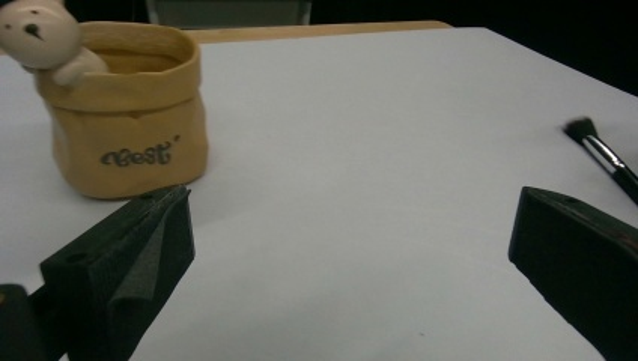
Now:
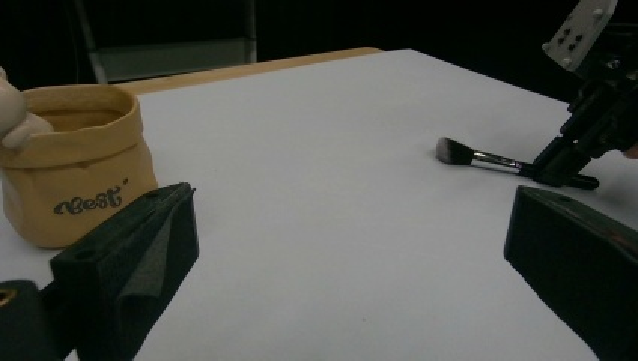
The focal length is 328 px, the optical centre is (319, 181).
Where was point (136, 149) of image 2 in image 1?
[190, 104]
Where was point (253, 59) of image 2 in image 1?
[306, 21]
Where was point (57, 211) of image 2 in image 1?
[104, 161]
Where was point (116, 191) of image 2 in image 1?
[166, 148]
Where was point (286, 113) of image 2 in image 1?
[347, 83]
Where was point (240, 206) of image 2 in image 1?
[291, 181]
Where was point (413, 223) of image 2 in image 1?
[482, 229]
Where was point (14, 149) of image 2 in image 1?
[65, 87]
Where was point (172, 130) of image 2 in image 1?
[225, 86]
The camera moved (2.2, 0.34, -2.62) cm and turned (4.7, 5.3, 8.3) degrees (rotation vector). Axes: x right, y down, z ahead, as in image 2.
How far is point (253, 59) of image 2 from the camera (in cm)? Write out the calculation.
In image 1: (306, 21)
Lens distortion: small
With the camera's turn undone = (306, 21) rotated by (-4.7, -5.3, -8.3) degrees = (256, 57)
Disparity in x = 256 - 253 = 3 px, too small to triangulate
Estimated depth ~ 179.1 cm
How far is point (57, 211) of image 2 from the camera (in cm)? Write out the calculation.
In image 1: (104, 161)
Lens distortion: small
With the camera's turn undone = (104, 161) rotated by (-4.7, -5.3, -8.3) degrees = (58, 223)
Disparity in y = 223 - 211 = 12 px
Pixels from centre = 223 - 181 = 42 px
Depth = (focal length * move down - pixels from centre * move ahead) / disparity = (328 * 0.34 - 42 * (-2.62)) / 12 = (111.52 - (-110.04)) / 12 = 221.56 / 12 = 18.5 cm
